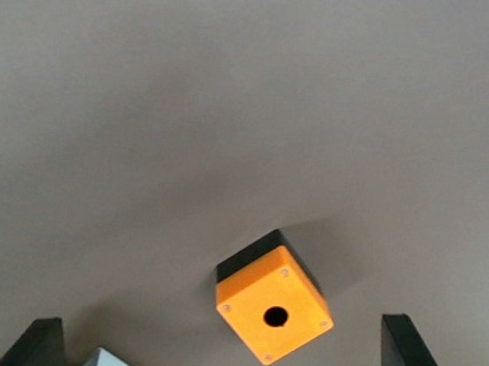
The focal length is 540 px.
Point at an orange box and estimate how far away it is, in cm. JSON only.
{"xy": [272, 302], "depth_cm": 45.3}
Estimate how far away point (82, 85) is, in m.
0.444
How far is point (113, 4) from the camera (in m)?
0.426
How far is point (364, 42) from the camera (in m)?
0.453
